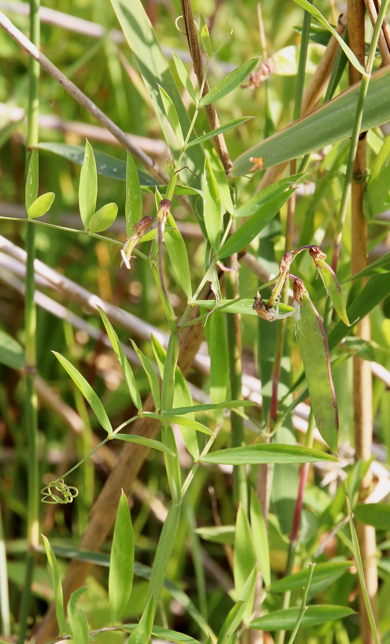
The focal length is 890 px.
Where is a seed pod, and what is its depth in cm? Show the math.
Location: (317, 365)
Opposite edges: (298, 278), (334, 451)
Apparent size = √((334 − 298)² + (451 − 278)²) = 177 px
True size ≈ 4.4 cm
Distance = focal length × true size / apparent size = 890 × 4.4 / 177 = 22.1 cm
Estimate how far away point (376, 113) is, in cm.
24.0
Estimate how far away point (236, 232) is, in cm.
23.6
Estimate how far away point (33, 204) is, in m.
0.230
